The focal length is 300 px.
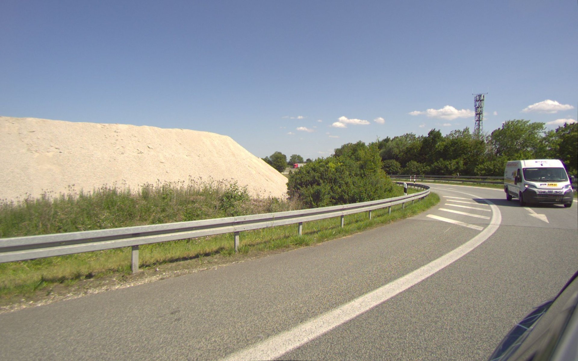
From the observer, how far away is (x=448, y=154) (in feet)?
242

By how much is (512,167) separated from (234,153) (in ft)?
94.5

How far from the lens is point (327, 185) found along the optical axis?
18162 millimetres

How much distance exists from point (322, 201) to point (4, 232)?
1437cm

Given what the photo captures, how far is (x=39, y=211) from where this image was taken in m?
11.2

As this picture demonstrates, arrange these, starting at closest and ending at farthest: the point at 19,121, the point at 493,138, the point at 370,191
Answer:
the point at 370,191 < the point at 19,121 < the point at 493,138

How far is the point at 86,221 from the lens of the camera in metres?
12.8

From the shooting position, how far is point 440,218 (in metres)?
11.3

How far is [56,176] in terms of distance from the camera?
2404cm

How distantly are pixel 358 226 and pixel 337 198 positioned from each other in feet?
32.2

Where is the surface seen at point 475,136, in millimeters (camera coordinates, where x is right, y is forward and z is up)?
(47559, 74592, 9814)

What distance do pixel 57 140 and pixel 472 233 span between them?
108ft

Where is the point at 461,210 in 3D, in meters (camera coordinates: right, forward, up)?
(8.33, 14.11, -1.50)

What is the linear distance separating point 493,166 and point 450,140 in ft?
60.5

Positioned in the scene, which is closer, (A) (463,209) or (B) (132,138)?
(A) (463,209)

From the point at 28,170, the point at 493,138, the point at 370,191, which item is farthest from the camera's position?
the point at 493,138

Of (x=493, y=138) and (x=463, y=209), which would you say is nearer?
(x=463, y=209)

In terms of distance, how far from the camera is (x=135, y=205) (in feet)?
48.6

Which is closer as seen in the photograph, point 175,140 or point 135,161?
point 135,161

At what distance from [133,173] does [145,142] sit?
5913mm

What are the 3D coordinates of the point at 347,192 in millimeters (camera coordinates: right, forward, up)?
(3832, 18329, -928)

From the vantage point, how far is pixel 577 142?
42.8 meters

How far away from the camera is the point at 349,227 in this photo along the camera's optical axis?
9145 millimetres
